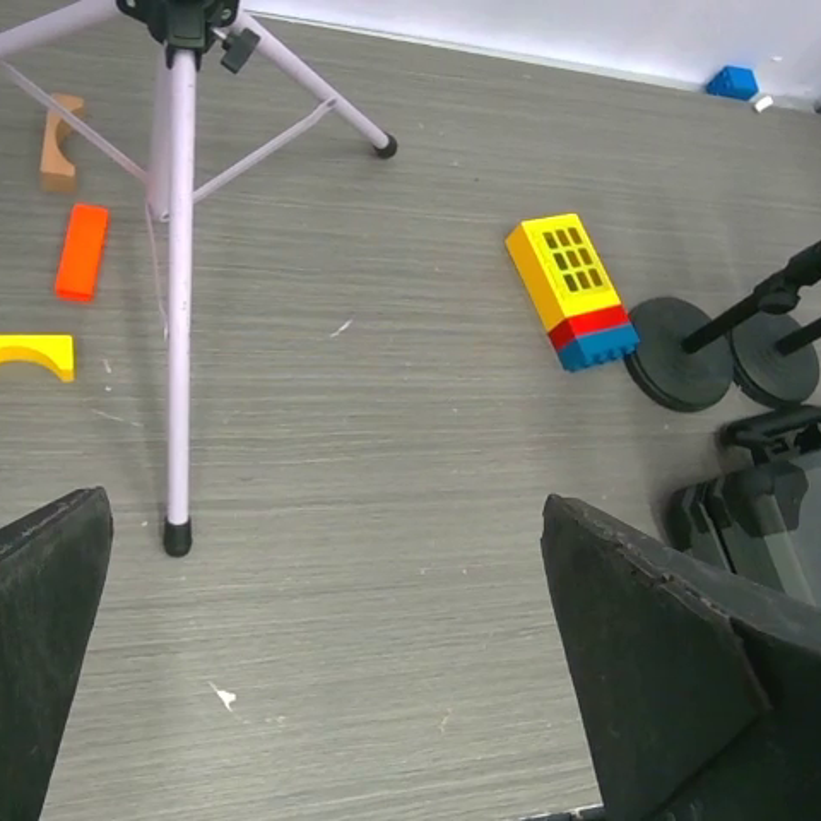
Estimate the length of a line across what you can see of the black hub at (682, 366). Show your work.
True size ≈ 11.3 cm
Edges: (641, 303), (708, 406)
Size in pixels = √((708 - 641)² + (406 - 303)²) = 123 px
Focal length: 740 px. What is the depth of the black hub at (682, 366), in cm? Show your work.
Depth = focal length · true size / size in pixels = 740 · 11.3 / 123 = 68.0 cm
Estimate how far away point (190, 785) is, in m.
0.459
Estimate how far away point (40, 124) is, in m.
0.592
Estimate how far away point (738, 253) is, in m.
0.775
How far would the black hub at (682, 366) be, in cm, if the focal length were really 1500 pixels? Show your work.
Depth = focal length · true size / size in pixels = 1500 · 11.3 / 123 = 137.8 cm
